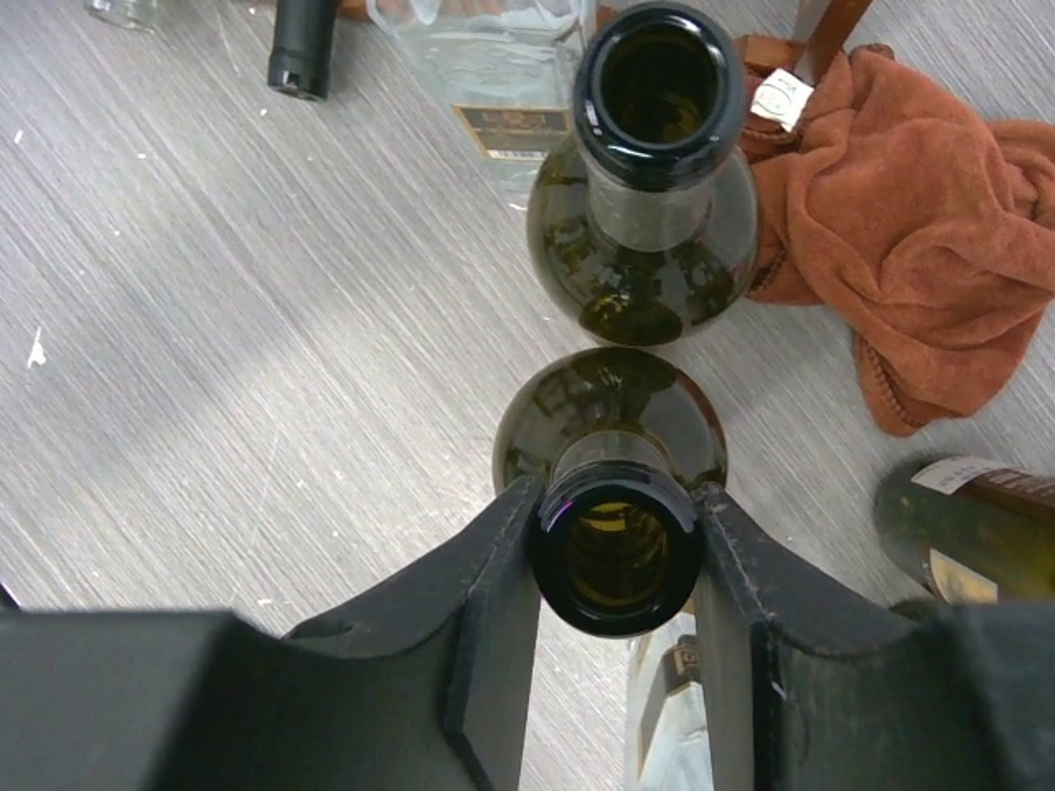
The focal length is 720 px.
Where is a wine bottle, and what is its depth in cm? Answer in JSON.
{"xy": [1004, 534], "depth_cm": 27.6}
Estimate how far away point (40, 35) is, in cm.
39.5
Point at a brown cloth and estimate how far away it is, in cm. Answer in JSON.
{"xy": [945, 215], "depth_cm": 34.7}
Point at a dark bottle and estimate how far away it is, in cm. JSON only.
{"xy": [645, 205], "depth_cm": 13.0}
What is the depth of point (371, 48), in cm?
39.5
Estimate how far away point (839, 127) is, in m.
0.356
